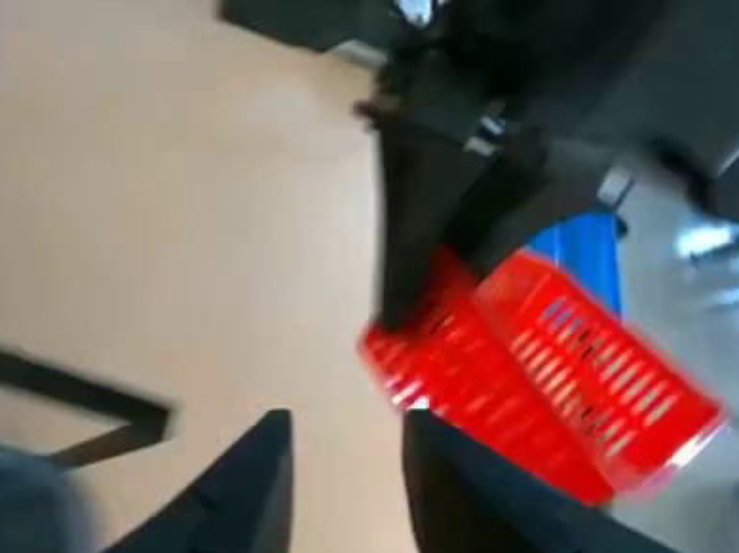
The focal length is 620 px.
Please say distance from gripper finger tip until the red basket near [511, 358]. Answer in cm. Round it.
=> 10
